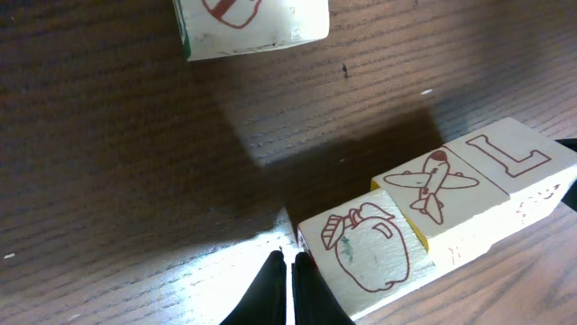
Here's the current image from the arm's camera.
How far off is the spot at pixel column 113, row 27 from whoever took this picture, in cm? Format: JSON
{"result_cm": 7.5}
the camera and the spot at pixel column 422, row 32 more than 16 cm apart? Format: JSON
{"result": false}
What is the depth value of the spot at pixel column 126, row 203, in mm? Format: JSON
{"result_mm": 87}
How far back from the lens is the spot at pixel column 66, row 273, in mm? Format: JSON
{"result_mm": 86}
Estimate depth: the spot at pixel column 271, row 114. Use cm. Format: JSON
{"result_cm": 9.6}
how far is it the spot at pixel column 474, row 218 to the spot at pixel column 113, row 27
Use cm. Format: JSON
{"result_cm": 11.1}
